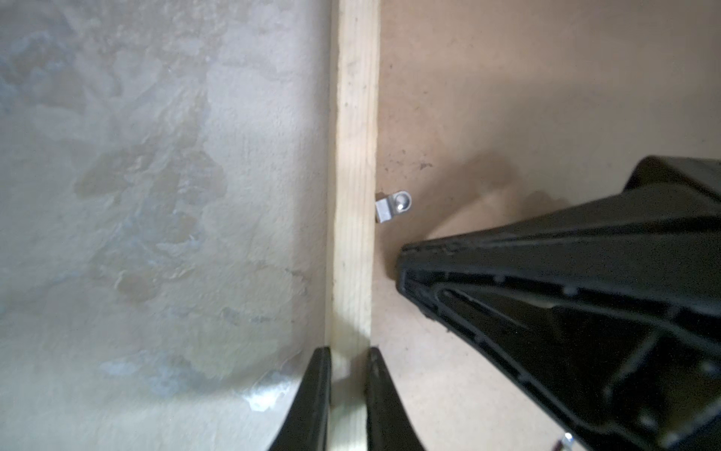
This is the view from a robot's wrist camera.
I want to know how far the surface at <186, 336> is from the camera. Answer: 99 mm.
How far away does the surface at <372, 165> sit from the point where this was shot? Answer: 89 mm.
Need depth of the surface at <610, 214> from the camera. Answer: 71 mm.
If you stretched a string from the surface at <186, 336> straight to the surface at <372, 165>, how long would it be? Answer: 95 mm.
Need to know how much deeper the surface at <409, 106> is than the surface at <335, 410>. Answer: 22 mm.
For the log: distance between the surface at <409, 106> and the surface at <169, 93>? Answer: 93 mm.
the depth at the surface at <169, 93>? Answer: 92 mm.
